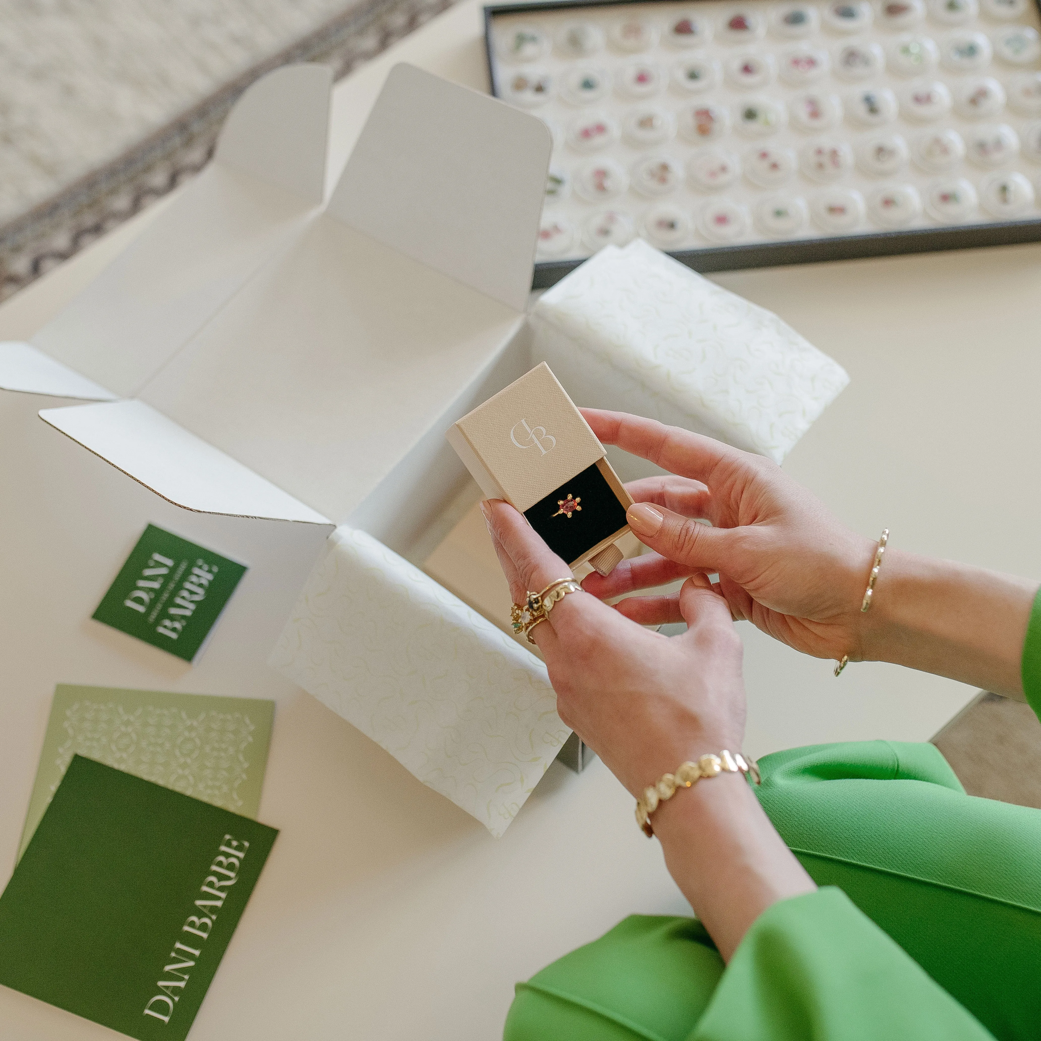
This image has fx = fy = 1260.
1. Before I pick it up, is the beige ring box near <548, 467> wider than 0.02 m?
yes
2. Before I pick it up, is the black velvet ring insert near <581, 518> wider than 0.02 m?
yes
3. Before I pick it up, is the dark green card near <170, 592> wider than 0.039 m?
yes
